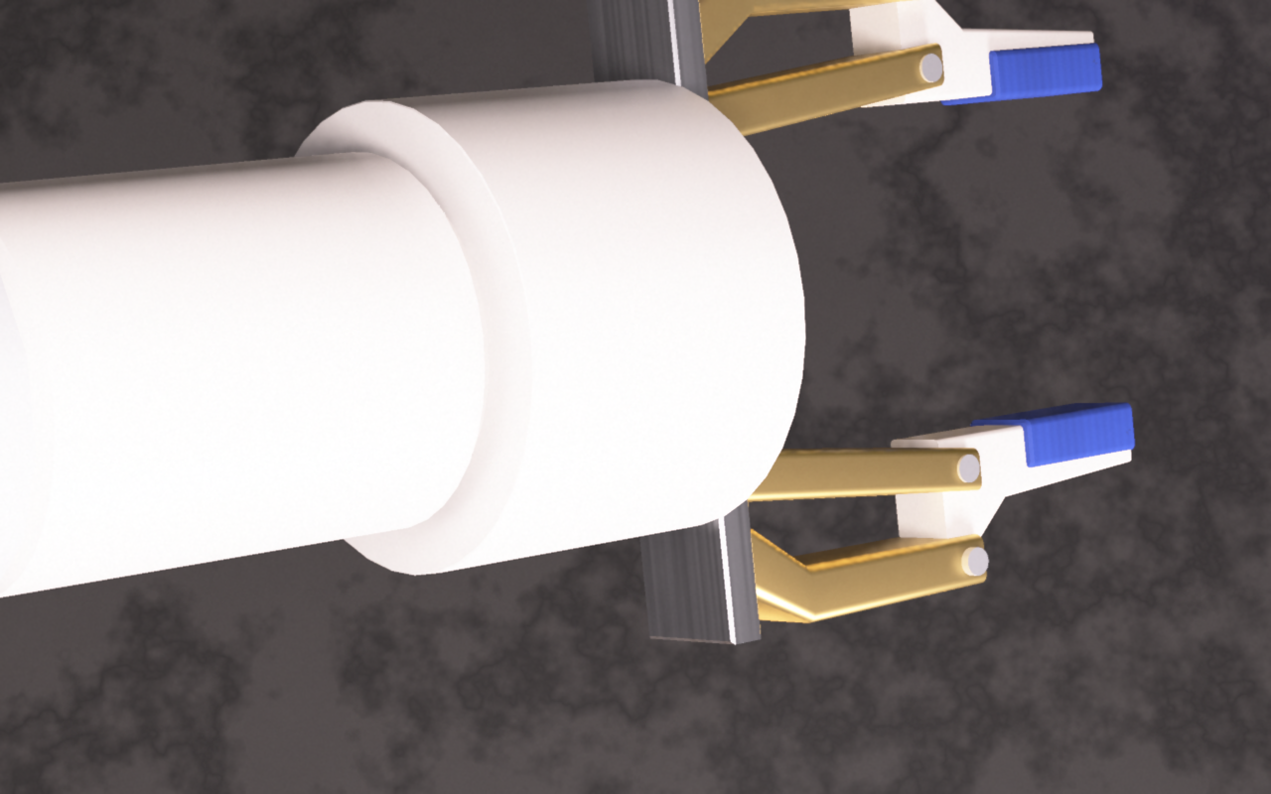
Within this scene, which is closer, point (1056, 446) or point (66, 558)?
point (66, 558)

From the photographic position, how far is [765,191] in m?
0.499

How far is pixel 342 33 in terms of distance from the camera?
1.665 metres

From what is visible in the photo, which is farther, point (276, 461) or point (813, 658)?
point (813, 658)

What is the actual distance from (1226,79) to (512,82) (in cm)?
34.1

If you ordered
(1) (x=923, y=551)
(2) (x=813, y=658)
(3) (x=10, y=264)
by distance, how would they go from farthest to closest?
(2) (x=813, y=658), (1) (x=923, y=551), (3) (x=10, y=264)

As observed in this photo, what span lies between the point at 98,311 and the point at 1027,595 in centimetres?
118.8

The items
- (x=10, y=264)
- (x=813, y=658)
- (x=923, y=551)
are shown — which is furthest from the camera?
(x=813, y=658)

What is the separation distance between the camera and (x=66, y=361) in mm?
433

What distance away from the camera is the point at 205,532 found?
457 millimetres

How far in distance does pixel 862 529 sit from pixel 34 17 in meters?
0.469

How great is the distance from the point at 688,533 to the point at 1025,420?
0.070 meters

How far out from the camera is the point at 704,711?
1582mm

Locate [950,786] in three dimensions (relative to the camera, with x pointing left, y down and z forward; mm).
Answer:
(-143, 177, 1572)

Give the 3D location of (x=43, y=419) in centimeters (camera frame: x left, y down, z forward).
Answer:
(7.4, 0.3, 43.1)

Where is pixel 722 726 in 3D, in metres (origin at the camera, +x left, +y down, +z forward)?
(-0.040, 0.150, 1.580)

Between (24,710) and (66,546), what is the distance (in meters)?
1.167

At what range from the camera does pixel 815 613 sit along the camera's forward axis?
53.5 cm

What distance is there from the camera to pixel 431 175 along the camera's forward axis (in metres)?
0.482

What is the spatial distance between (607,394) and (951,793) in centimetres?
111.8

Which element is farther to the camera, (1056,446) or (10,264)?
(1056,446)

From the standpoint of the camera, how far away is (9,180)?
5.405 feet

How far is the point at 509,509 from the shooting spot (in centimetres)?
47.9
